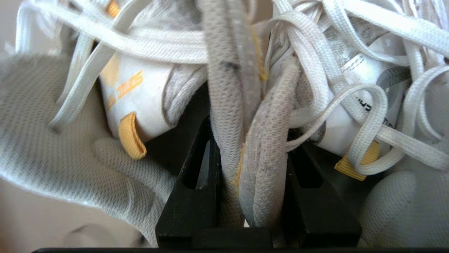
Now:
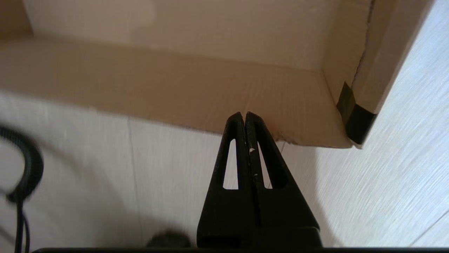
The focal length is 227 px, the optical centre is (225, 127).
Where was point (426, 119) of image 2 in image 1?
out of view
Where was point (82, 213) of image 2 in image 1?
out of view
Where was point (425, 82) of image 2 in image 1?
out of view
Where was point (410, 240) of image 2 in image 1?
out of view
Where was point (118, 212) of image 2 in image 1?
out of view
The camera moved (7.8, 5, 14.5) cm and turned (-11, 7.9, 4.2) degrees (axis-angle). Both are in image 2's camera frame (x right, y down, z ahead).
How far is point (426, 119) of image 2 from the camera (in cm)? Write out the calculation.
Match in image 1: out of view, so can't triangulate
Estimated depth ≈ 21.2 cm
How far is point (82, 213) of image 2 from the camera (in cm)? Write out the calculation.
Match in image 1: out of view, so can't triangulate
Estimated depth ≈ 49.0 cm
